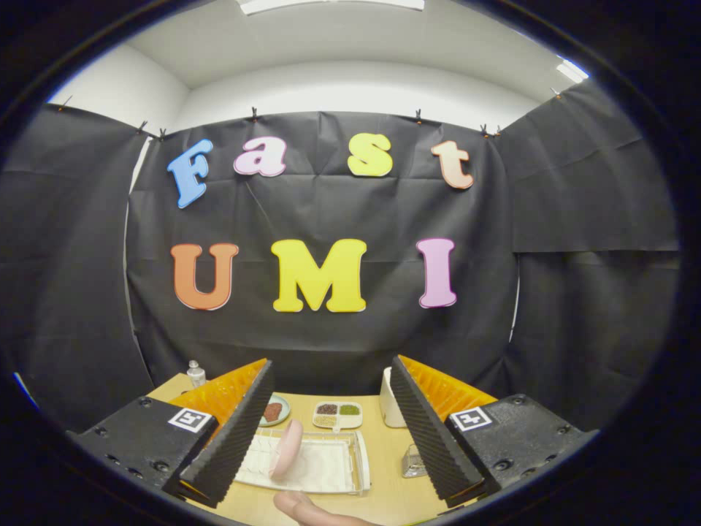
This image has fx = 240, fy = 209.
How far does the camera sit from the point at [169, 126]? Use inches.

It's 31 inches away.

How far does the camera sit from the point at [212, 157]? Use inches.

It's 31 inches away.

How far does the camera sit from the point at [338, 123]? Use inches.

It's 34 inches away.

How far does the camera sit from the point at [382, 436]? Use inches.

It's 19 inches away.

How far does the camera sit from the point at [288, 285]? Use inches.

It's 33 inches away.

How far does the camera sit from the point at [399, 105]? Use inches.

It's 35 inches away.

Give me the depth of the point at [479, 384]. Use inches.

Around 34 inches.

